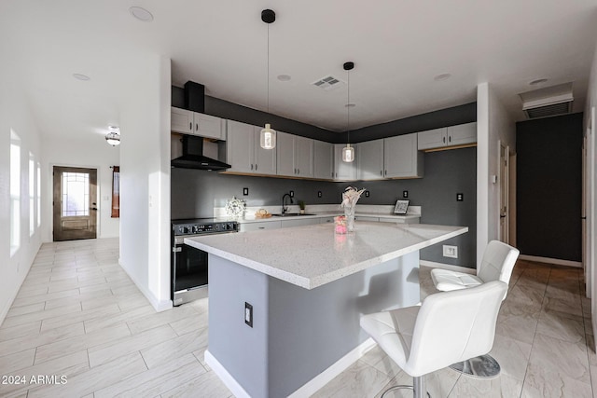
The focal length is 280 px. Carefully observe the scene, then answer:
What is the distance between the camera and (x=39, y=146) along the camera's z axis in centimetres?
609

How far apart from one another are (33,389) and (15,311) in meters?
1.59

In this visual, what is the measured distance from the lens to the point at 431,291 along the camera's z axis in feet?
10.6

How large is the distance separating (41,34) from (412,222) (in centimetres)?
496

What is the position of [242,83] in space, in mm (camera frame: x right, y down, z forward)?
(-693, -1421, 3396)

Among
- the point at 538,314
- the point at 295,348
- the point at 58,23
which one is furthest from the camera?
the point at 538,314

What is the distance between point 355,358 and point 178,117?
2936mm

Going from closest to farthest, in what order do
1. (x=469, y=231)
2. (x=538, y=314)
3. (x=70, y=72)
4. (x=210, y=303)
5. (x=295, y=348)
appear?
(x=295, y=348)
(x=210, y=303)
(x=538, y=314)
(x=70, y=72)
(x=469, y=231)

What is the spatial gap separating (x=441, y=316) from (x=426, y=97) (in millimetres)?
3628

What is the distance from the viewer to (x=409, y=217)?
173 inches

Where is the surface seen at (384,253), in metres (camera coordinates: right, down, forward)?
(0.44, 0.27, 1.40)

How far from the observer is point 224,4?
2.01 metres

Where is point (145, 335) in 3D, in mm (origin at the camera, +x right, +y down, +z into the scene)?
(-1285, 1140, 2314)

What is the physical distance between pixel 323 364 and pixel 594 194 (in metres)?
2.60

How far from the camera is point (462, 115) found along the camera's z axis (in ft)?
13.7

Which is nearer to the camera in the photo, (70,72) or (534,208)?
(70,72)

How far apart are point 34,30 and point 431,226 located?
3.84m

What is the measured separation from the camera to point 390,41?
8.19ft

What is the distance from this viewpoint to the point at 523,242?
16.3 ft

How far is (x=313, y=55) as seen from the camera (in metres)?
2.74

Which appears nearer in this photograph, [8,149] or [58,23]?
[58,23]

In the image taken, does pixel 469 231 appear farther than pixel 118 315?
Yes

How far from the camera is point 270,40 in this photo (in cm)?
248
